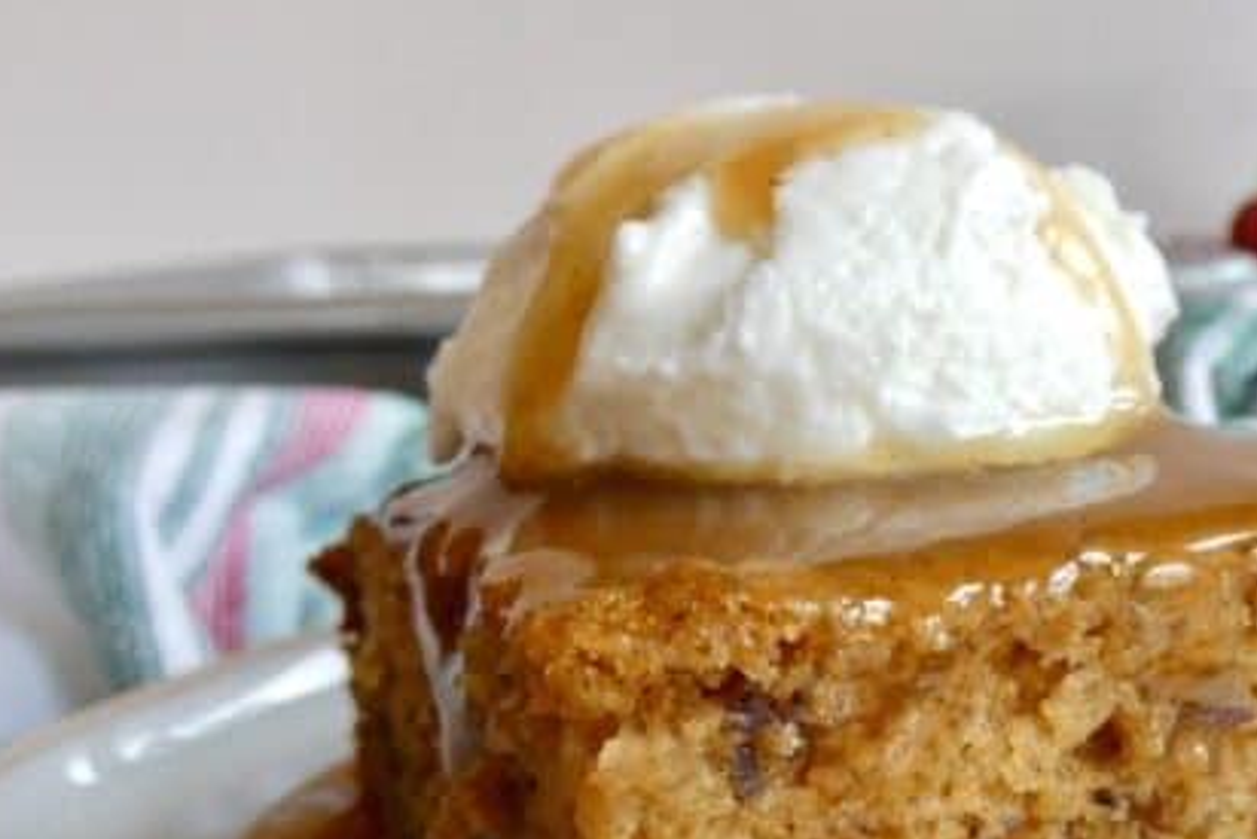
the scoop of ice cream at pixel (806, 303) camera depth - 20 centimetres.
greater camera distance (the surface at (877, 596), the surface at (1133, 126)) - The surface at (1133, 126).
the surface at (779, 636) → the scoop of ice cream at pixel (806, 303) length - 4 centimetres.
